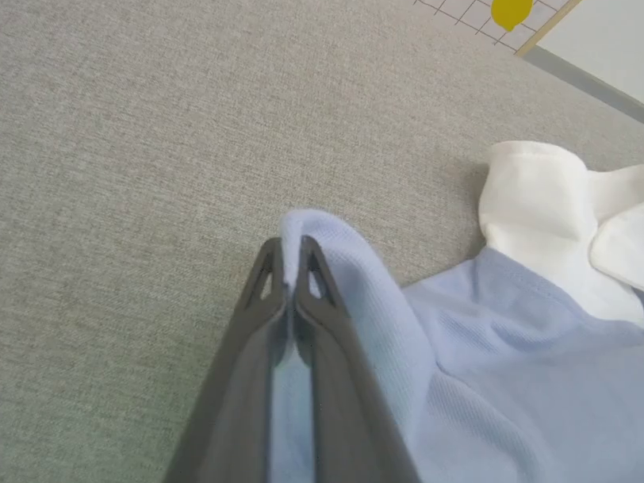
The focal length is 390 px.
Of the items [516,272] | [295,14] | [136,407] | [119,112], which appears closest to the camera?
[136,407]

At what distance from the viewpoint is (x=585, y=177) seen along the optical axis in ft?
0.662

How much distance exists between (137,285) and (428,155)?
0.163 m

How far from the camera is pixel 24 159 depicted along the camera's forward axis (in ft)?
0.437

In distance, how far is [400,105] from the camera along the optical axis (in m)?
0.227

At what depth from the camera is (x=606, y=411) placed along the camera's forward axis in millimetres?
151

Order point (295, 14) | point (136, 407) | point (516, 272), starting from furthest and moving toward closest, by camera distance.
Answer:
point (295, 14)
point (516, 272)
point (136, 407)

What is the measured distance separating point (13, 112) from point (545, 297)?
0.235m

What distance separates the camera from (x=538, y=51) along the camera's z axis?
985 millimetres

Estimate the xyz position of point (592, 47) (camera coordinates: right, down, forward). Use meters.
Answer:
(0.646, -0.465, 0.961)

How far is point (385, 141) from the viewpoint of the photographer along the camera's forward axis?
0.209 metres

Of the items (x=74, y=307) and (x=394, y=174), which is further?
(x=394, y=174)

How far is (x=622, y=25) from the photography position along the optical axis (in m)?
0.905

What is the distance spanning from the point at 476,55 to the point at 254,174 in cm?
22.3

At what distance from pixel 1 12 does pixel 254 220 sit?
0.494 feet

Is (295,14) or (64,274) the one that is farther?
(295,14)

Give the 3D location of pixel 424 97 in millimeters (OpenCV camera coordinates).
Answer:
(62, -89, 241)

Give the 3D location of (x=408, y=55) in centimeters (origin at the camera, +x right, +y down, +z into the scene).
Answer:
(5.7, -12.3, 25.6)

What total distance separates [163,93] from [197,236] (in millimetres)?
72

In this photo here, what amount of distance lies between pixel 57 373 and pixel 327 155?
143 millimetres

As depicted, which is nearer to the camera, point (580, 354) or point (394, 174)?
point (580, 354)

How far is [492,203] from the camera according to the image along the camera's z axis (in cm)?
20.5

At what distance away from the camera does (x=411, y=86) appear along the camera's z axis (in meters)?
0.240
